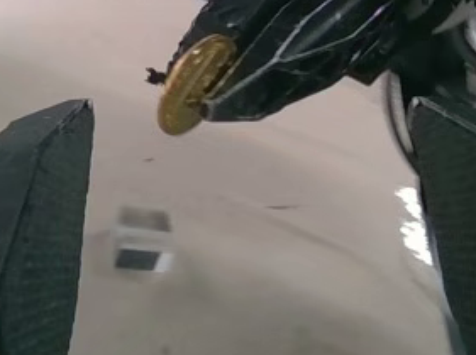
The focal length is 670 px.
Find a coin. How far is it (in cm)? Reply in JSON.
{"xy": [195, 85], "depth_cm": 14.6}
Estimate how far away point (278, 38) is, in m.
0.16
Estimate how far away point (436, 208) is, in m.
0.10
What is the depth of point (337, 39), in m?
0.17
